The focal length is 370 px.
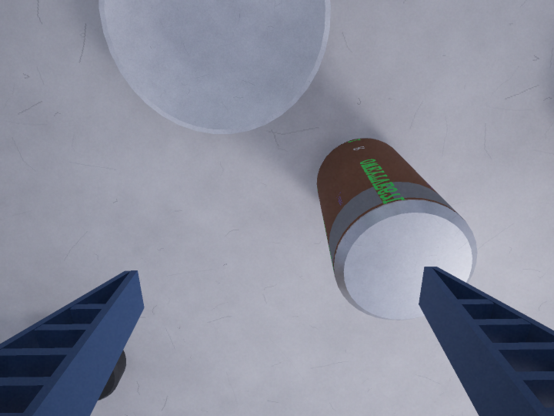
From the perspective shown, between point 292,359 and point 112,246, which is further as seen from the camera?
point 292,359

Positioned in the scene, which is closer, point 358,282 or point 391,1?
point 358,282

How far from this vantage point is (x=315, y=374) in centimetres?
36.6

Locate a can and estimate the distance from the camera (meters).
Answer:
[387,229], 0.162 meters

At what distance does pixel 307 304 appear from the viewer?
1.086 feet

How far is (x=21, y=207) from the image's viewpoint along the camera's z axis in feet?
0.980

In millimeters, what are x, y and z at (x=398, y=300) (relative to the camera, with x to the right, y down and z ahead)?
(58, 44, 177)

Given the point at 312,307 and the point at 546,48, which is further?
the point at 312,307

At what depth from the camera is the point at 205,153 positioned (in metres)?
0.276

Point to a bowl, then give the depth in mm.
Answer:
(218,57), 245 mm

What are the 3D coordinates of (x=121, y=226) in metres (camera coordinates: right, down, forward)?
(-0.127, 0.015, 0.303)

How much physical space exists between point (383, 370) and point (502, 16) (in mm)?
309

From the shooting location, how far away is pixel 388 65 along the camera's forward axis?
0.248 metres

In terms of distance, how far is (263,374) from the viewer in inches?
14.46

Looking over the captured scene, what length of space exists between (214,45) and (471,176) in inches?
8.19

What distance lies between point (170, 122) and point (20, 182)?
0.436 feet

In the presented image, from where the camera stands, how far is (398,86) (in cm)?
25.3

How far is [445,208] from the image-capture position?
16.1cm

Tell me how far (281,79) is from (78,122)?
0.152 metres
